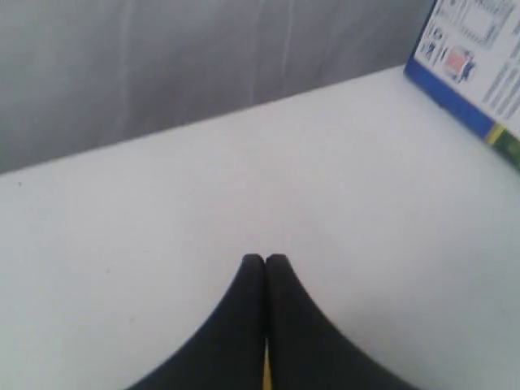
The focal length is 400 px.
1. What lateral and vertical jog brings the TCP onto the line toward the box seen at column 465, row 60? Reply in plain English.
Move 14.9 centimeters right and 4.8 centimeters up.
2. depth from camera for the box seen at column 465, row 60
Reply in plain English.
Approximately 29.5 centimeters.
